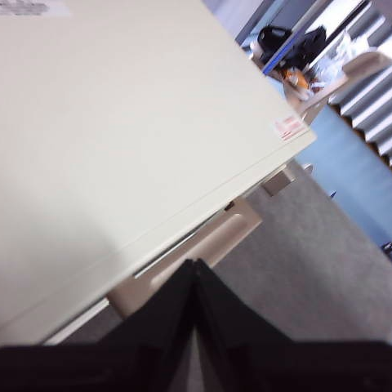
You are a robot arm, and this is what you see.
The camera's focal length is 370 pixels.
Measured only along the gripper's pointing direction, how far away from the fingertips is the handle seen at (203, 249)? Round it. 10 centimetres
